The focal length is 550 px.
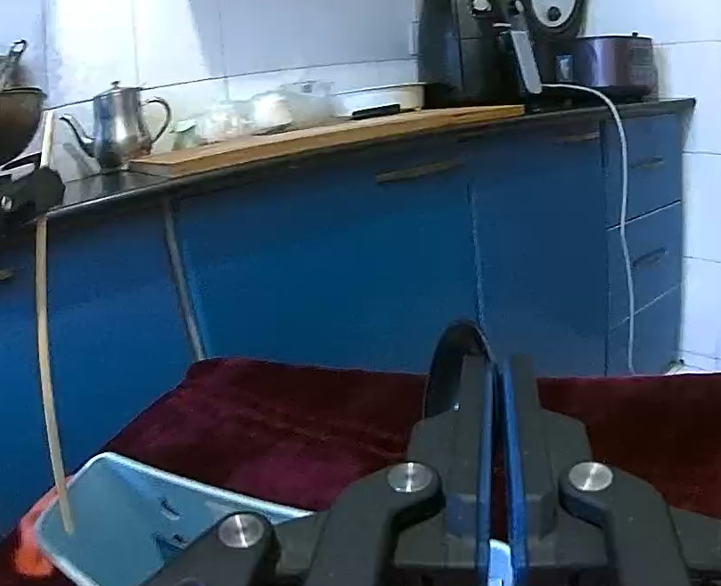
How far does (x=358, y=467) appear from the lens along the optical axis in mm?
383

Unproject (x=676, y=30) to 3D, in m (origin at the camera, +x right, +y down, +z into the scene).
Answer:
(0.789, -0.675, 1.111)

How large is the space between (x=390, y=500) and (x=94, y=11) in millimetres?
1166

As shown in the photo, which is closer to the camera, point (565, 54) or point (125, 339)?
point (125, 339)

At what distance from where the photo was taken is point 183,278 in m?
0.65

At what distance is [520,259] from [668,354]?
76.4 centimetres

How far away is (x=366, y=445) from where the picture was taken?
0.41 meters

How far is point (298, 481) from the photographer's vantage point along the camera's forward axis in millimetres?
378

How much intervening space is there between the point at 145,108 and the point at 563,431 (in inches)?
41.34

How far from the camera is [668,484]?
0.29 metres

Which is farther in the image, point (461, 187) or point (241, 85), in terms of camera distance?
point (241, 85)

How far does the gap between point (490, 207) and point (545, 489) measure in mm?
854

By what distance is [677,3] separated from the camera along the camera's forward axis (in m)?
1.08

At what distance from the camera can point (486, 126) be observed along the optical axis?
0.82 m

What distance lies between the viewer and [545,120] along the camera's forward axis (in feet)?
2.91

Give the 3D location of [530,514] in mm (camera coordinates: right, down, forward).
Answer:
(23, 33, 72)

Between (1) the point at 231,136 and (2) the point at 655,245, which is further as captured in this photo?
(2) the point at 655,245

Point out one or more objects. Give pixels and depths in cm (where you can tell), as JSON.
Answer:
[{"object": "light blue organizer", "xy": [133, 531], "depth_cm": 24.2}, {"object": "chopstick", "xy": [44, 343]}, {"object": "dark red blanket", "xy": [668, 432], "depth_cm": 33.5}, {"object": "air fryer", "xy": [473, 46], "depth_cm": 102.5}, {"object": "black-handled utensil", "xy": [446, 353]}, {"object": "kettle", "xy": [120, 126], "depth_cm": 91.9}]
